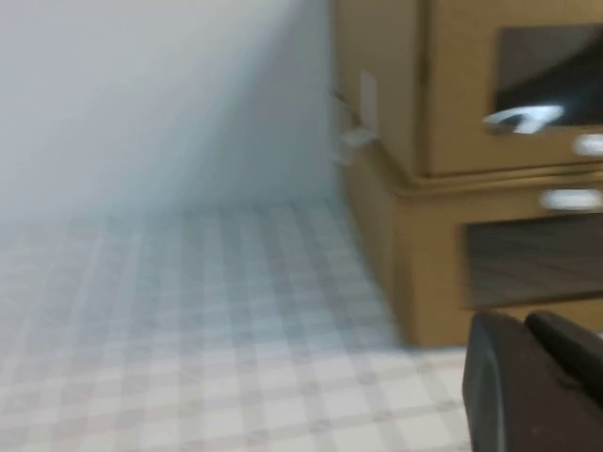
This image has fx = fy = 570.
Question: need distance point (426, 407) to point (537, 337)
(Unit: inches) Answer in a sentence.
Answer: Between point (426, 407) and point (537, 337), the distance is 13.9 inches.

Question: What is the depth value of the pale label located at (363, 113), in inches? Answer in a sentence.
Answer: Measured from the camera, the pale label located at (363, 113) is 22.5 inches away.

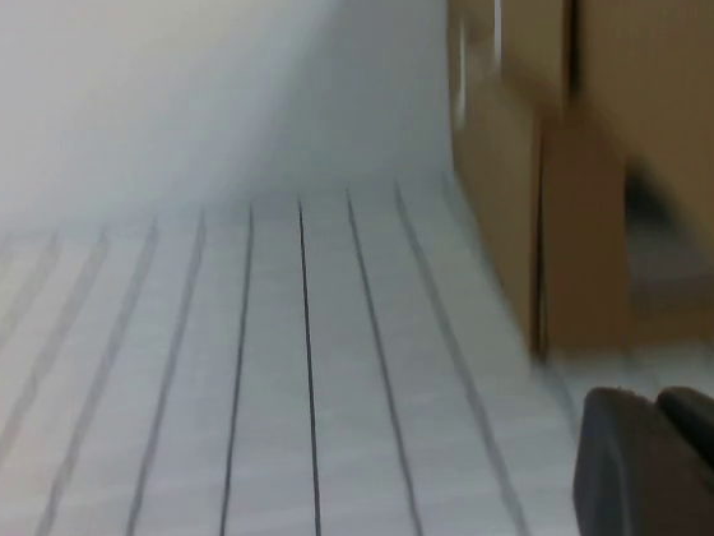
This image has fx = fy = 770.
Question: need distance point (592, 439) to the box located at (582, 158)
(Unit: inches) Answer in a sentence.
Answer: Between point (592, 439) and the box located at (582, 158), the distance is 13.7 inches.

Question: What is the depth value of point (696, 354), in inches? Answer in a sentence.
Answer: Measured from the camera, point (696, 354) is 18.2 inches away.

